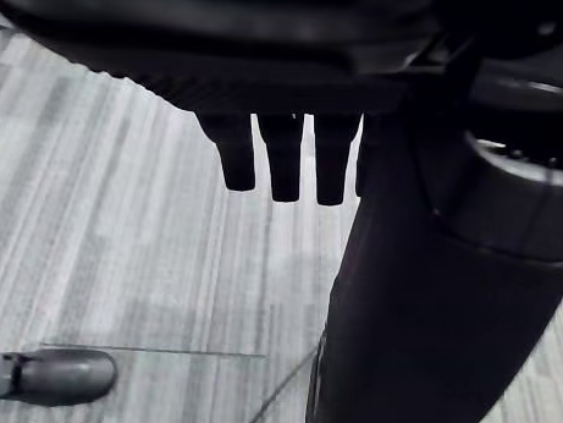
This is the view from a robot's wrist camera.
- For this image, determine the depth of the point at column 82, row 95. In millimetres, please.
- 847 millimetres
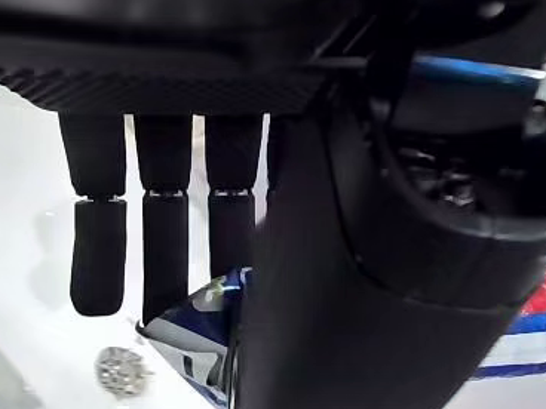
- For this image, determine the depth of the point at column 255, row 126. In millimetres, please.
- 119 millimetres
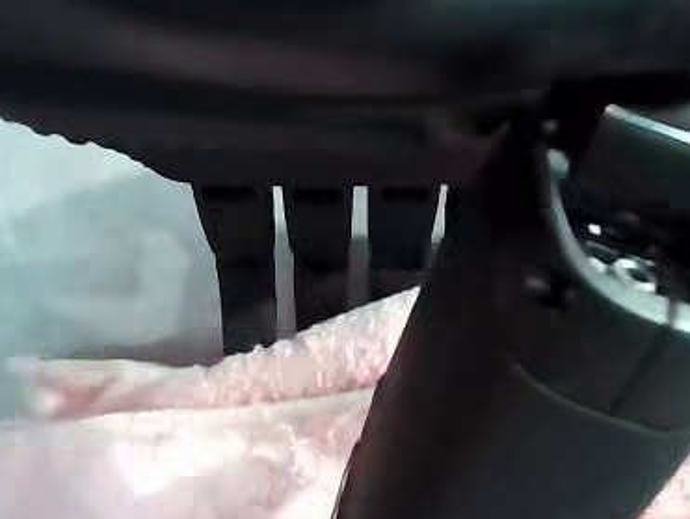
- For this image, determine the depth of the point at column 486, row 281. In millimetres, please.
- 60 millimetres
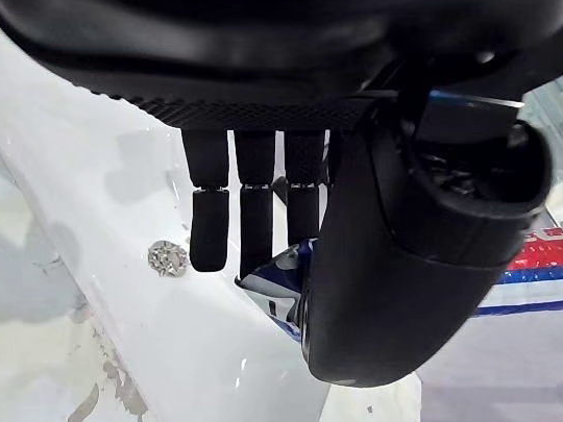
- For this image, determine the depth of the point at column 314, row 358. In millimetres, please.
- 86 millimetres
